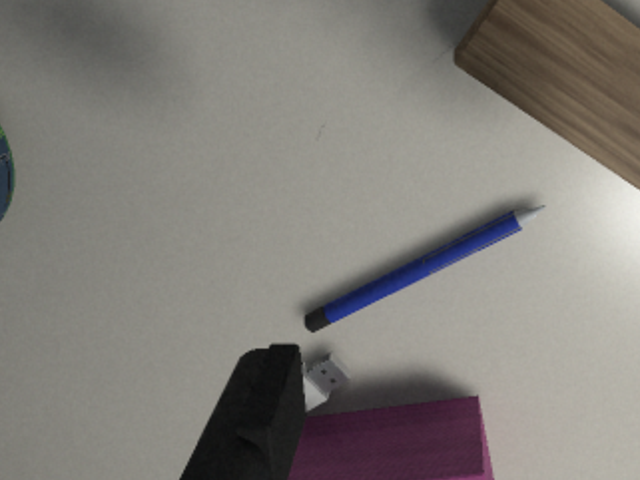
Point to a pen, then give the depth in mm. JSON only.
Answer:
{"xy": [419, 267], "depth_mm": 206}

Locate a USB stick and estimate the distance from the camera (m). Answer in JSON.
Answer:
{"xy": [321, 379], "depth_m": 0.237}

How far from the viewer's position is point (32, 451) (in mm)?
290

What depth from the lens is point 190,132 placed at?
8.09 inches

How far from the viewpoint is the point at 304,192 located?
0.208m

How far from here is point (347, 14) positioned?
0.176 metres

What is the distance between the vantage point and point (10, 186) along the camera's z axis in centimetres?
22.1

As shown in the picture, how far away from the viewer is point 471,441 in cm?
21.7

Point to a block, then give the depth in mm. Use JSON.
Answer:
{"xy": [591, 74], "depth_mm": 151}

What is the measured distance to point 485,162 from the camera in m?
0.190

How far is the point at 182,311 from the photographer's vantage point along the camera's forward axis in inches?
9.50
